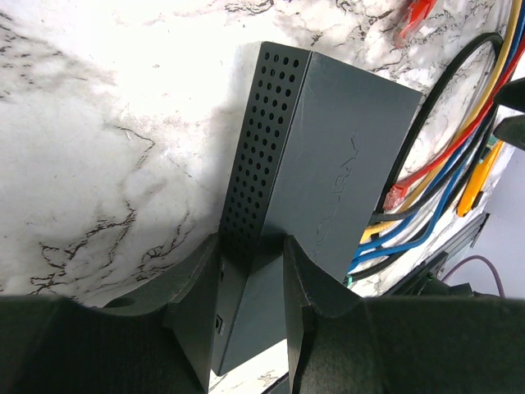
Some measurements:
Determine the left-right offset of the red plug at pixel [407, 22] from the fingertips. Measure in centimetres. No need to be exact. Format: JSON Positive means right. Answer: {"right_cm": 8}
The red plug at pixel [407, 22]: how far in front of the fingers, along the direction the hand points? Measure in centimetres. No need to be exact. Format: JSON Answer: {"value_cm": 10}
